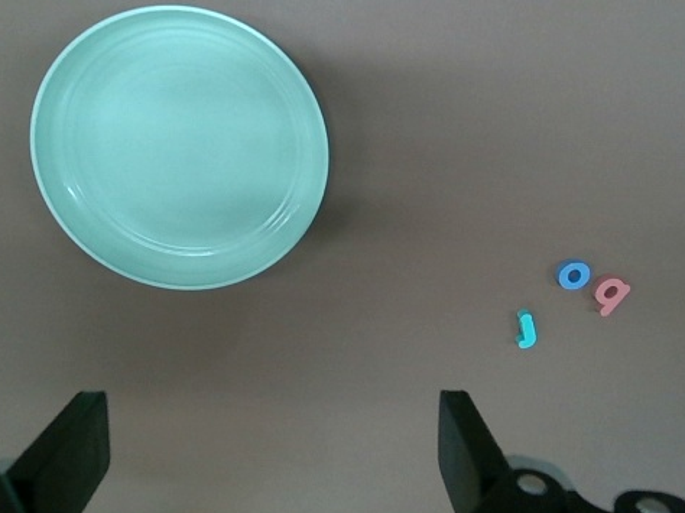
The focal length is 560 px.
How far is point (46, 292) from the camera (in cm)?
43.5
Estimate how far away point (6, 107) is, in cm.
38.6
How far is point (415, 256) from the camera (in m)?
0.435
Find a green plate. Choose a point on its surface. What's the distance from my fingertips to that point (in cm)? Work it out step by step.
Where the fingertips would meet: pixel (275, 403), depth ~ 16.4 cm
Green plate: pixel (179, 145), depth ~ 39.5 cm
Forward = object depth - fingertip depth = 39.5 - 16.4 = 23.1 cm
Right of the fingertips ~ -8.2 cm
Down from the fingertips ~ -9.5 cm
Distance = sqrt(forward**2 + right**2 + down**2) = sqrt(23.1**2 + (-8.2)**2 + (-9.5)**2) = 26.3 cm
